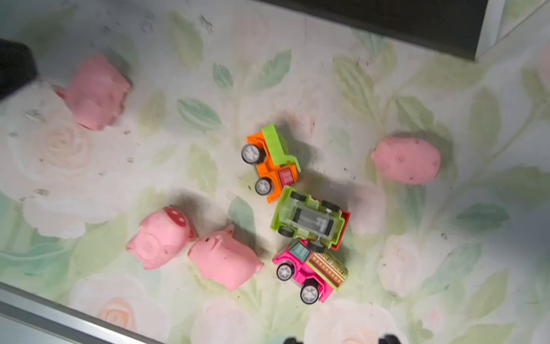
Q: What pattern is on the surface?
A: It has a floral pattern of pale flowers and green leaves.
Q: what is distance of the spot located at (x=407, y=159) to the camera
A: About 20 cm
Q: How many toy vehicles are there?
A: Three
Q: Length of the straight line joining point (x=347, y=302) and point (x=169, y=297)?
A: About 14 cm
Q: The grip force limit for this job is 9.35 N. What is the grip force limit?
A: 9.35 N
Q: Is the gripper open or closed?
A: The gripper looks open, with its two dark tips apart at the bottom edge.
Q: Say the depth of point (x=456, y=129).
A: About 21 cm
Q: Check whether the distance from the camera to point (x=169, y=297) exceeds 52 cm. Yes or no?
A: No
